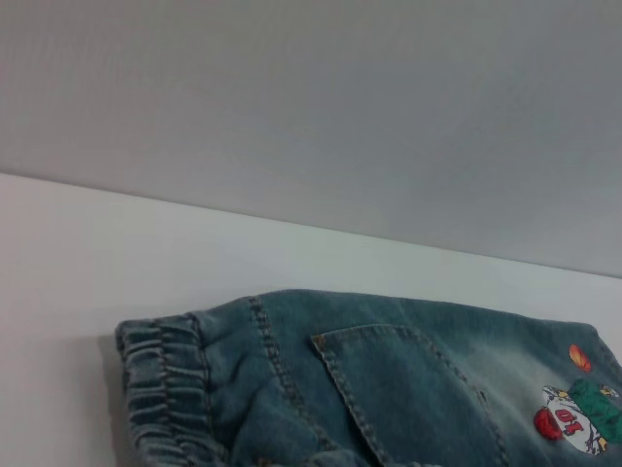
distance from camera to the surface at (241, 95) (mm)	360
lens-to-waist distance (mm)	280
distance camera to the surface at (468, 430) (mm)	376
